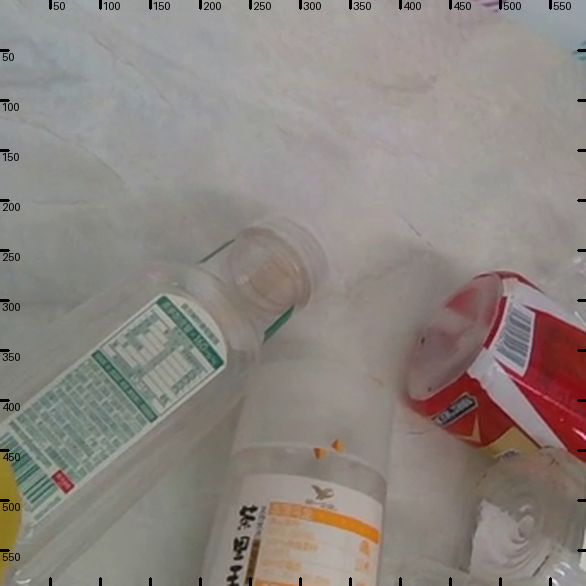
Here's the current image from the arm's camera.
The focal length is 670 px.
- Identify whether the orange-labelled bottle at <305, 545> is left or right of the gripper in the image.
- The answer is left.
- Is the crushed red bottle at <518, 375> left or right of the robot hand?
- The answer is right.
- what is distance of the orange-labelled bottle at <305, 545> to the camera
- Estimated at 198 mm.
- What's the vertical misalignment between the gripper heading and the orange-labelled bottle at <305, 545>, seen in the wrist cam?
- Target offset 99 mm down.
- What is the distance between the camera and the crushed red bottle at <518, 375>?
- Looks like 270 mm.
